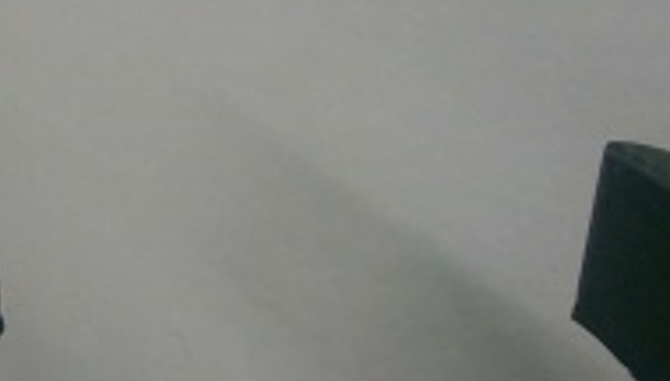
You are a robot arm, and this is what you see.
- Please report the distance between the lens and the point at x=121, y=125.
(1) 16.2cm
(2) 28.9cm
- (1)
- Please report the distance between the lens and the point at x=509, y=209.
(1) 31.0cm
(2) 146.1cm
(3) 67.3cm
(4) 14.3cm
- (4)
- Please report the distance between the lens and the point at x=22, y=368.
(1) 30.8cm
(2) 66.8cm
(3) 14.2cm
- (3)
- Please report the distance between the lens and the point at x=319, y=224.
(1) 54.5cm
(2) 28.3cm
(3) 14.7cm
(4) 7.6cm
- (3)
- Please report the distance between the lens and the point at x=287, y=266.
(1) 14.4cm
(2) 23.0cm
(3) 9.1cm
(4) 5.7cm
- (1)
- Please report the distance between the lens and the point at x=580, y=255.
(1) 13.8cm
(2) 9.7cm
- (1)
